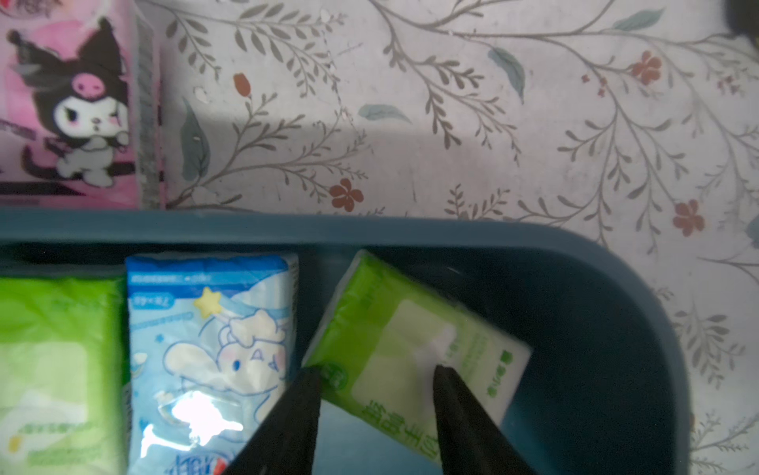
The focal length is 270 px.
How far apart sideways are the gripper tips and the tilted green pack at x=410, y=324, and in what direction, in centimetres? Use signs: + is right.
1.1

